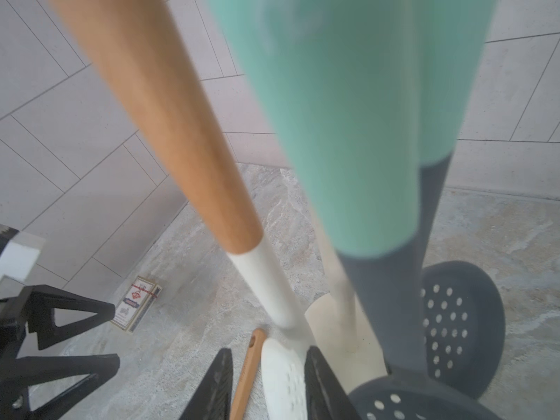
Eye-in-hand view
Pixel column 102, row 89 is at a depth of 48 centimetres.
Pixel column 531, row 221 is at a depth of 36 centimetres.
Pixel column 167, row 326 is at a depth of 40 centimetres.
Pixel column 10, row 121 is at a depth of 38 centimetres.
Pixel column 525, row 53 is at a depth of 29 centimetres.
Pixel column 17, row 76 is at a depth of 38 centimetres.
